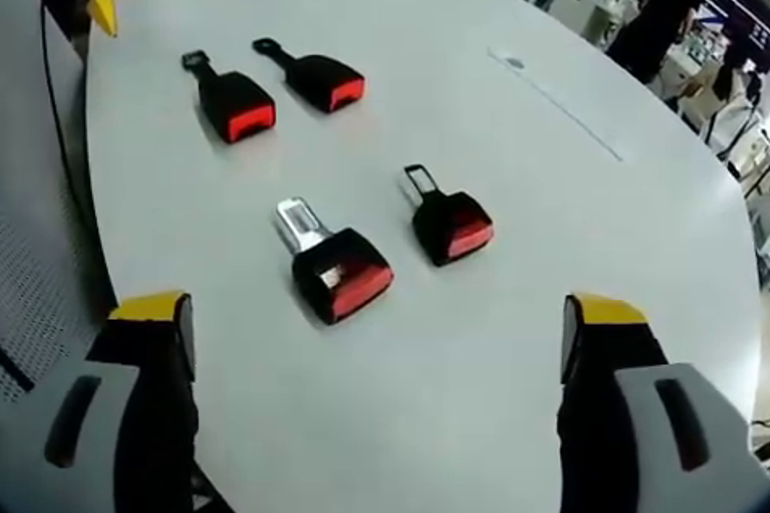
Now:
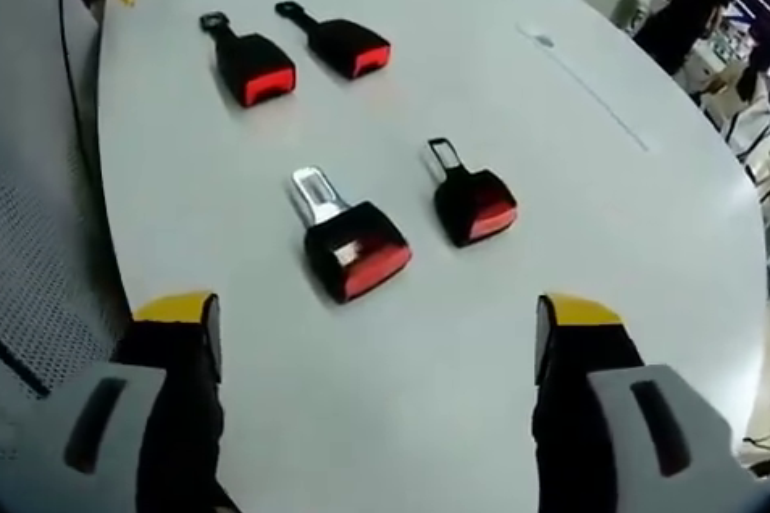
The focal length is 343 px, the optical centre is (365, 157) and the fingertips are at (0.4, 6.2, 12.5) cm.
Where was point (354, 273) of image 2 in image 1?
[340, 295]
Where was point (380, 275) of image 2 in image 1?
[364, 295]
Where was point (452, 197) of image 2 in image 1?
[430, 219]
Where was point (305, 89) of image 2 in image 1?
[285, 124]
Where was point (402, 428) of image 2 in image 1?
[396, 439]
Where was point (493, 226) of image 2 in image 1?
[470, 244]
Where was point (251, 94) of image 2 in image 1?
[234, 130]
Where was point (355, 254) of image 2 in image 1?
[340, 277]
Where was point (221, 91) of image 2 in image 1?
[205, 128]
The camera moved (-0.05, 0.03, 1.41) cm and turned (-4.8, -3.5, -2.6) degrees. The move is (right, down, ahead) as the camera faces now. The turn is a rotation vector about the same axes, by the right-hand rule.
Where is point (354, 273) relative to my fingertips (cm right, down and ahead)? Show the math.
Match in image 1: (340, 295)
Lens distortion: too large to triangulate
Depth: about 18.3 cm
Right of the camera: about -0.6 cm
Down from the camera: about 6.4 cm
Offset = (right, down, depth) - fingertips = (-0.6, 6.4, 18.3) - (0.4, 6.2, 12.5) = (-1.0, 0.2, 5.8) cm
Between the fingers? no
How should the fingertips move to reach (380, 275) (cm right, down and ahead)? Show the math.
Match in image 1: (364, 295)
Lens distortion: too large to triangulate
Depth: about 19.3 cm
Right of the camera: about 0.9 cm
Down from the camera: about 6.9 cm
Offset = (right, down, depth) - fingertips = (0.9, 6.9, 19.3) - (0.4, 6.2, 12.5) = (0.5, 0.7, 6.8) cm
Between the fingers? no
